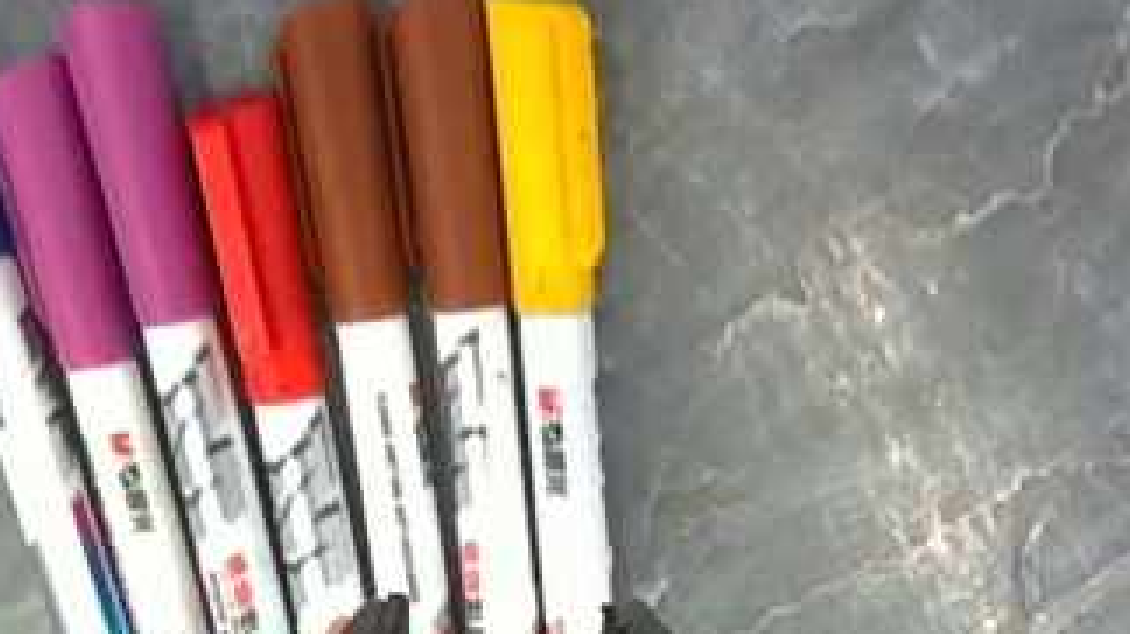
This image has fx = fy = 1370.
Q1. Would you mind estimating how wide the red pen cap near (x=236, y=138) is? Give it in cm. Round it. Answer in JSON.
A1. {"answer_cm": 1}

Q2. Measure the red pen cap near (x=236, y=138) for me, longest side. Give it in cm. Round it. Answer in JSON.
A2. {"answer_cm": 4}

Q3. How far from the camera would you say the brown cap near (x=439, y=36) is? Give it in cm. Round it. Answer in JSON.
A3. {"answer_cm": 17}

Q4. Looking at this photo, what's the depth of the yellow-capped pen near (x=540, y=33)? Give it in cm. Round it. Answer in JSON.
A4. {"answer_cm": 17}

